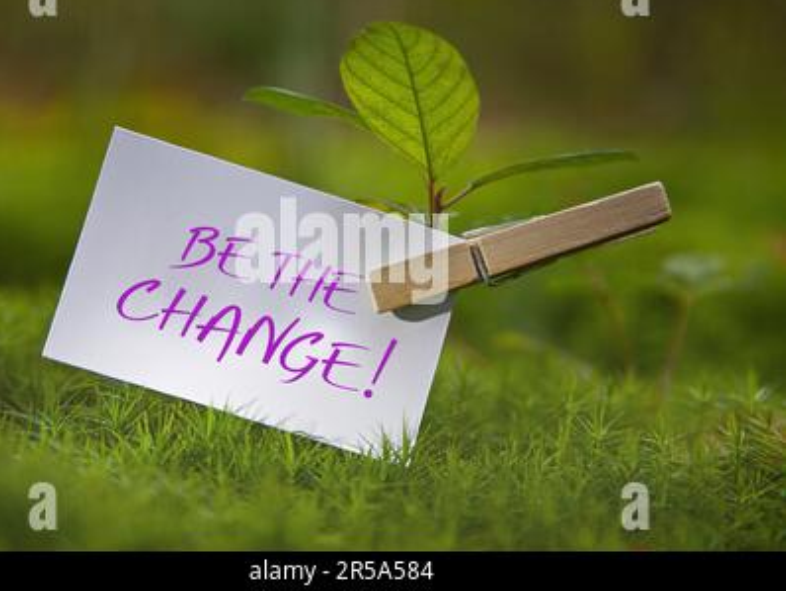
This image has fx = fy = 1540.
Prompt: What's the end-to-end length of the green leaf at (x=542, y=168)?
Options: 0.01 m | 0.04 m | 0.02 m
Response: 0.04 m

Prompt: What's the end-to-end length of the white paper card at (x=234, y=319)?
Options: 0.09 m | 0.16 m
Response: 0.09 m

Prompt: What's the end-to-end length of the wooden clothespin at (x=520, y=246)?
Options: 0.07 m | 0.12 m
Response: 0.07 m

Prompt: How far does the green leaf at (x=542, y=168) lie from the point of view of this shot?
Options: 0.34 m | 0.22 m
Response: 0.34 m

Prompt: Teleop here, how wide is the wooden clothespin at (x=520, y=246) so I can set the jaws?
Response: 0.01 m

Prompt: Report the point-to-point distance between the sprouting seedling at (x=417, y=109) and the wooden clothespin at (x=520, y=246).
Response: 0.04 m

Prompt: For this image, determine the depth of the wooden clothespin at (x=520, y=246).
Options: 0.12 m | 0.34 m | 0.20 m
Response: 0.34 m

